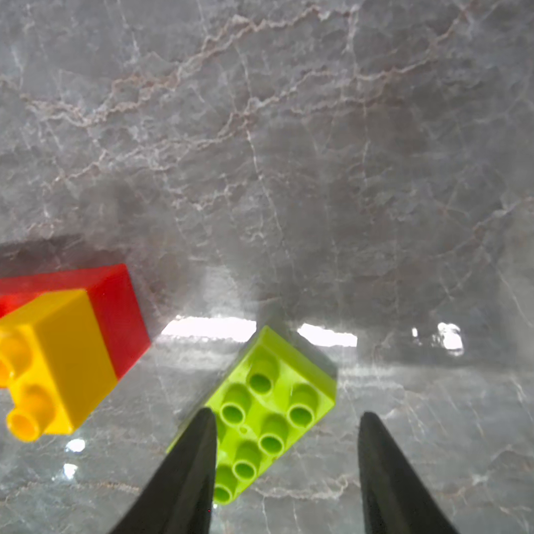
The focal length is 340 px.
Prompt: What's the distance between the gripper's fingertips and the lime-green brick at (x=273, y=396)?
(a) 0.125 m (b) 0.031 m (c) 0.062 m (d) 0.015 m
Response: d

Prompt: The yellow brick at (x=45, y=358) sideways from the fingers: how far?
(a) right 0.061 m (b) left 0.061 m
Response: b

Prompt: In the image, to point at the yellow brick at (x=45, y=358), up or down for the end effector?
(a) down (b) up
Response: b

